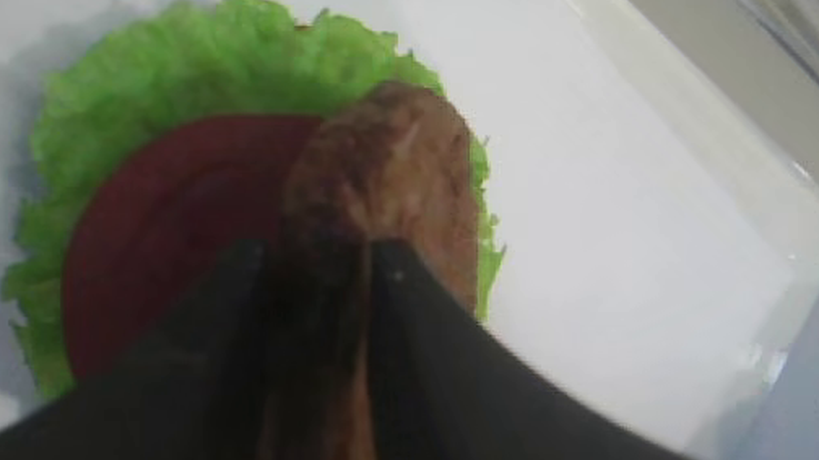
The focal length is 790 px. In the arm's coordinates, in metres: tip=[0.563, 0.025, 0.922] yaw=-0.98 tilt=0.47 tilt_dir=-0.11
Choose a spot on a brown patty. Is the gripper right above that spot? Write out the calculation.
Brown patty: at (379, 173)
Going straight down, the gripper lands at: (321, 299)
Offset right in the picture ≈ 0.010 m
Offset up in the picture ≈ 0.019 m
Picture right, in the arm's axes = (cos(yaw), sin(yaw)) = (cos(-0.98), sin(-0.98)) = (0.557, -0.830)
Picture up, in the arm's axes = (-sin(yaw), cos(yaw)) = (0.830, 0.557)
Move = offset right × picture right + offset up × picture up = 0.010 × (0.557, -0.830) + 0.019 × (0.830, 0.557) = (0.021, 0.002) m
Target = tip + move = (0.563, 0.025) + (0.021, 0.002) = (0.584, 0.027) m
Distance to move = √(0.021² + 0.002²) = 0.021 m
Lined up (within 0.02 m)? 0.021 ≥ 0.02, so no
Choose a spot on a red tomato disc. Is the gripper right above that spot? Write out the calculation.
Red tomato disc: at (199, 192)
Going straight down, the gripper lands at: (321, 299)
Offset right in the picture ≈ -0.009 m
Offset up in the picture ≈ 0.011 m
Picture right, in the arm's axes = (cos(yaw), sin(yaw)) = (cos(-0.98), sin(-0.98)) = (0.557, -0.830)
Picture up, in the arm's axes = (-sin(yaw), cos(yaw)) = (0.830, 0.557)
Move = offset right × picture right + offset up × picture up = -0.009 × (0.557, -0.830) + 0.011 × (0.830, 0.557) = (0.004, 0.014) m
Target = tip + move = (0.563, 0.025) + (0.004, 0.014) = (0.567, 0.039) m
Distance to move = √(0.004² + 0.014²) = 0.015 m
Lined up (within 0.02 m)? 0.015 < 0.02, so yes
